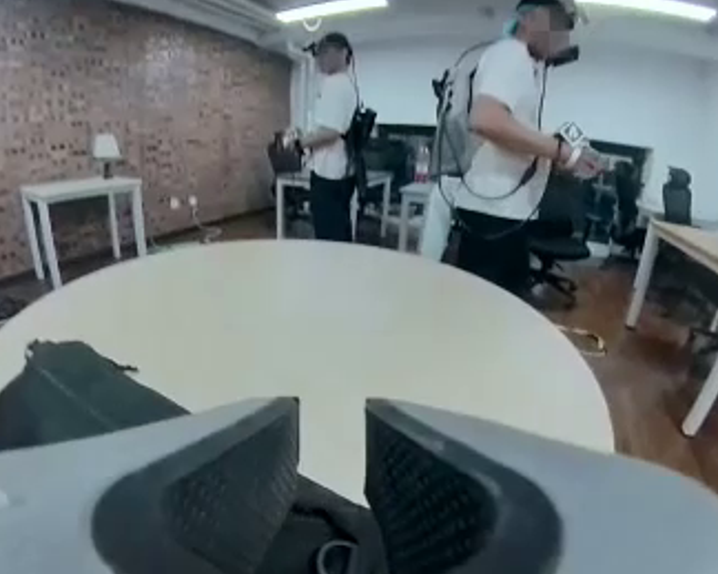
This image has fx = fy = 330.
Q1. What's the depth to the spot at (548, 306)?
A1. 2.34 meters.

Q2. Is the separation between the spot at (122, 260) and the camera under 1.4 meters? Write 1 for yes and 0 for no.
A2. 0

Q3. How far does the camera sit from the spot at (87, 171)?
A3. 2.27 meters.

